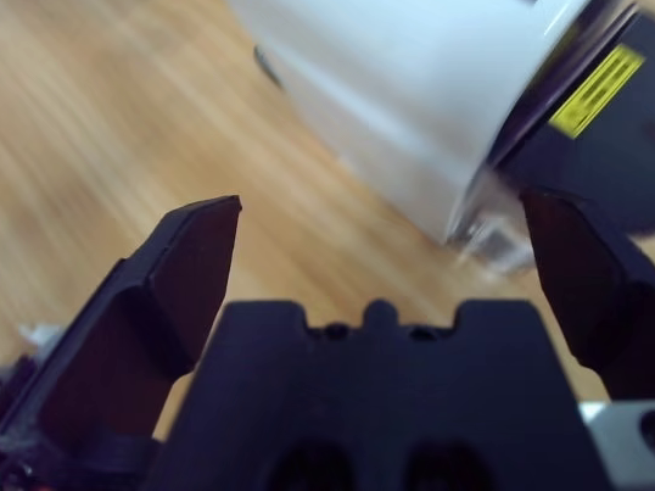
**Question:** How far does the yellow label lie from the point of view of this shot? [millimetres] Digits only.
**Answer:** 145

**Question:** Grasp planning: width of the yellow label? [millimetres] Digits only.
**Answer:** 13

